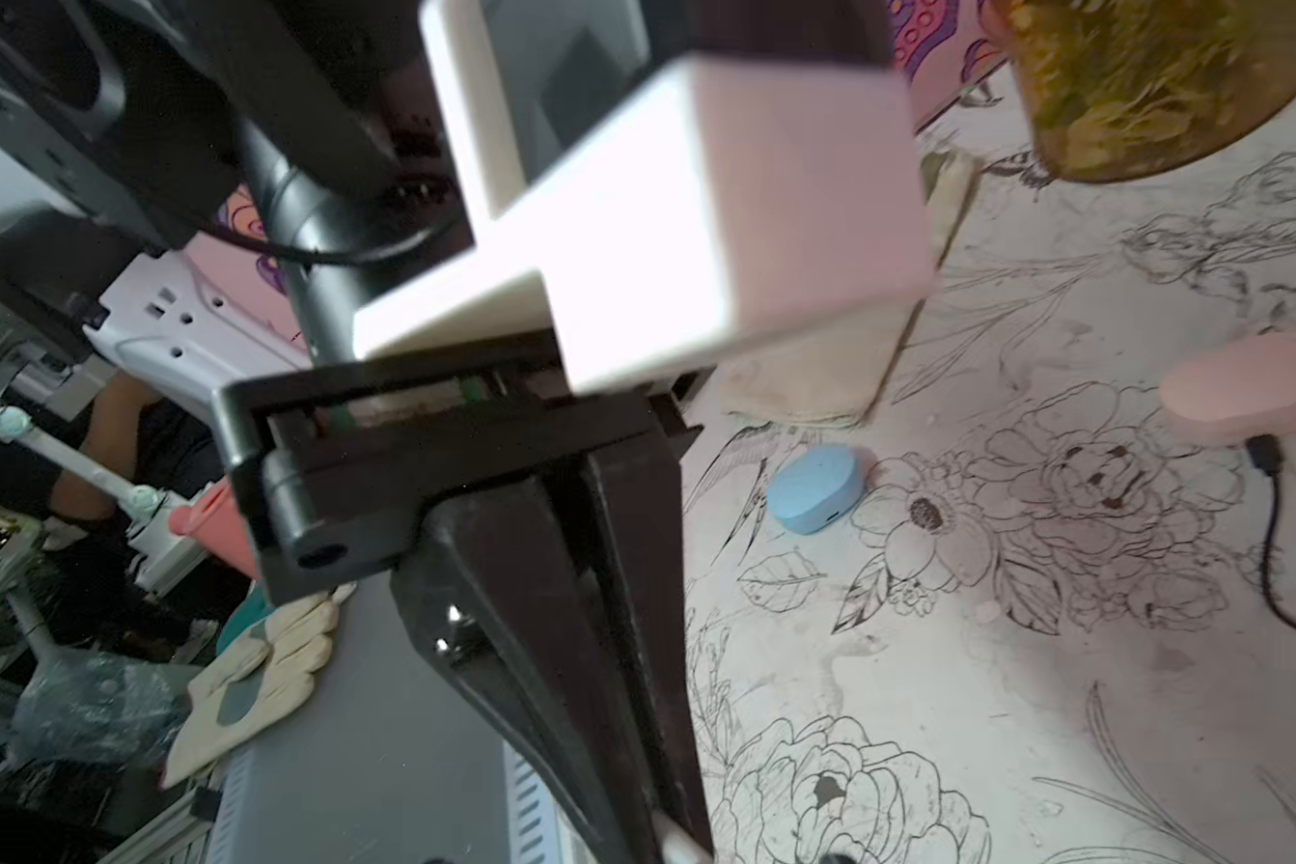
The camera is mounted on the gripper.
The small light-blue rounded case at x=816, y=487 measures 4.3cm across.
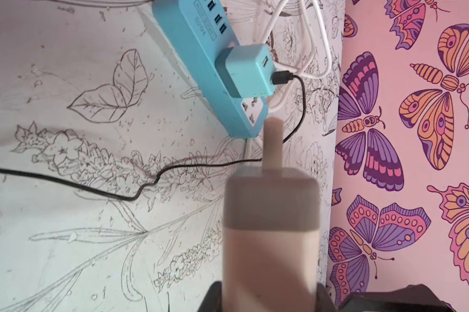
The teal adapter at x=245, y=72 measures 4.2cm across.
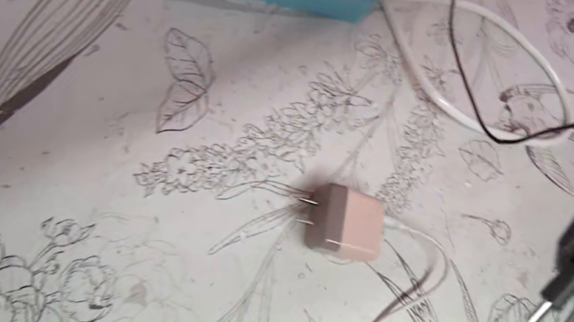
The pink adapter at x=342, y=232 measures 5.2cm across.
